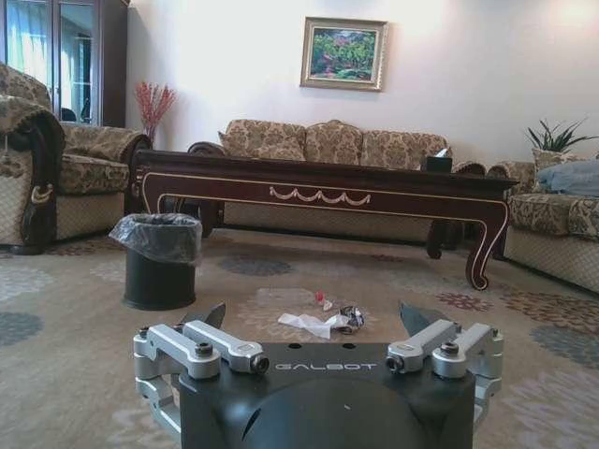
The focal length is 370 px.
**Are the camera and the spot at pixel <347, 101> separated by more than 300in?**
No

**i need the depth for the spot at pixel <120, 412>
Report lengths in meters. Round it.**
Maybe 0.63m.

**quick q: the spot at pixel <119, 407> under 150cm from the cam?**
Yes

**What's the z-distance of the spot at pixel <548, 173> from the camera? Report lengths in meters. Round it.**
It's about 2.06m away.

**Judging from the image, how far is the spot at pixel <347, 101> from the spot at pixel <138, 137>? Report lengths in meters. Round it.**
Approximately 2.07m.

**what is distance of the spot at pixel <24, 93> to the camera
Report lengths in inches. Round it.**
About 86in from the camera.

